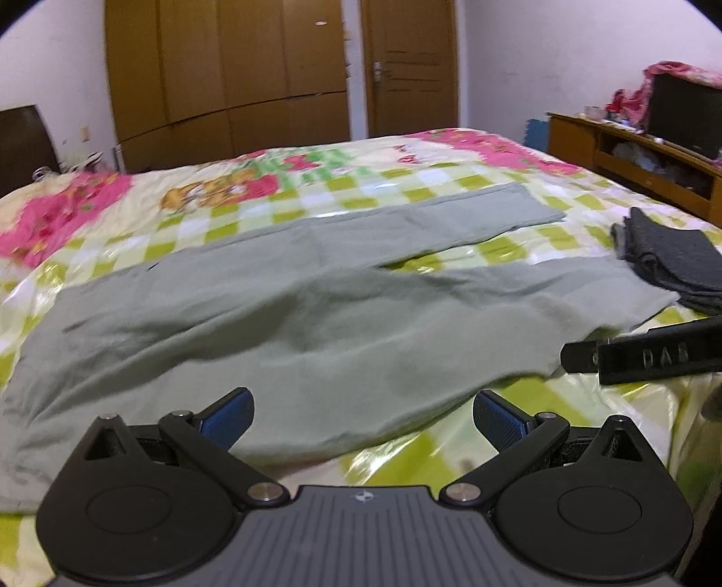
The camera depth at the spot at (541, 49) is 155 cm.
By my estimate, the spot at (143, 375) is 24 cm from the camera.
In camera coordinates, the spot at (558, 59) has a depth of 146 cm.
In camera coordinates, the spot at (280, 59) has a depth of 171 cm.
From the lens, the spot at (179, 367) is about 24 cm away.
